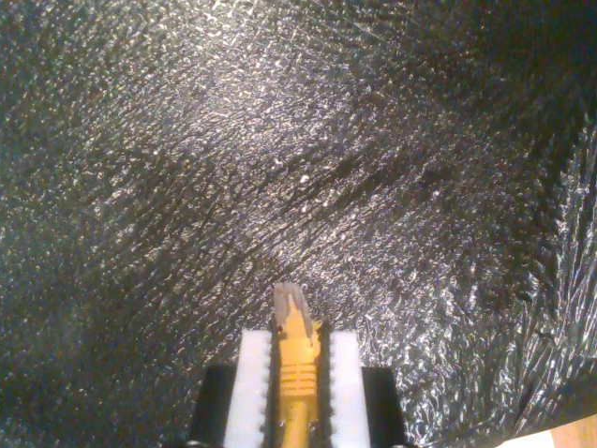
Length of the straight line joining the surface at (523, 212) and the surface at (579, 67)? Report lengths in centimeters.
9.4 cm
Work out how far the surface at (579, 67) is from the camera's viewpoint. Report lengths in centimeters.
33.6 cm
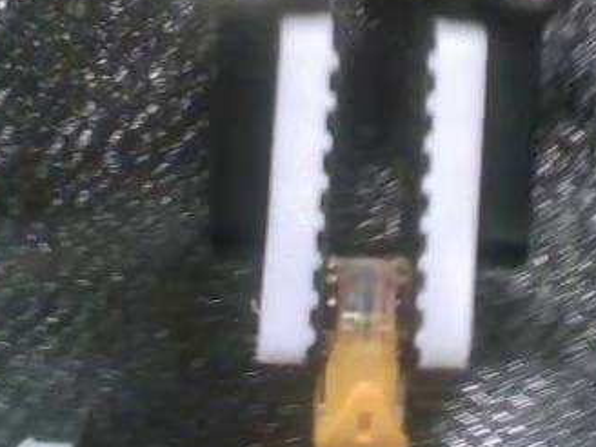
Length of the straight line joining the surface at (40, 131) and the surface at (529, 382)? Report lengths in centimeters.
21.0 cm
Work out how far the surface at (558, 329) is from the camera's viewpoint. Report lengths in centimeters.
41.4 cm
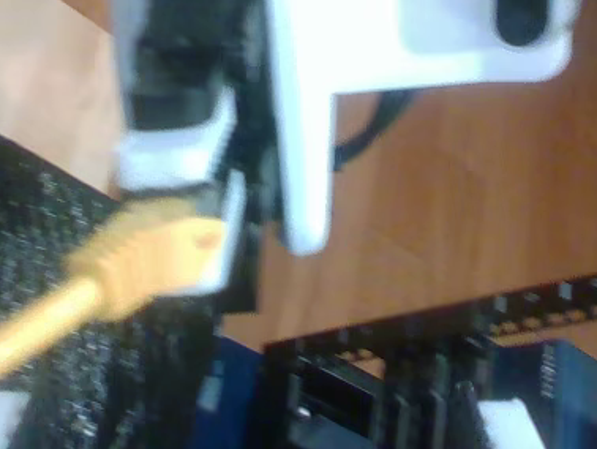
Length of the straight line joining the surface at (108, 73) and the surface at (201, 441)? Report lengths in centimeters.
30.7 cm
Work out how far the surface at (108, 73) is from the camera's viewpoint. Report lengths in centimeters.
79.0 cm
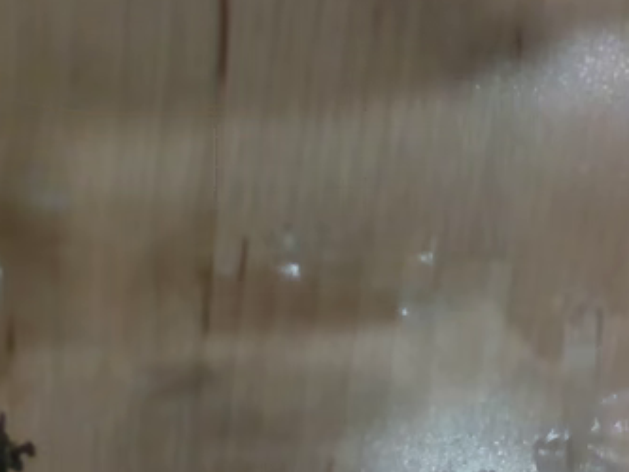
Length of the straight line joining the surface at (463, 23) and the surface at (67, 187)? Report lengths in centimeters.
6.0 cm
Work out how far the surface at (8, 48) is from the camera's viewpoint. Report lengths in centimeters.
15.8 cm
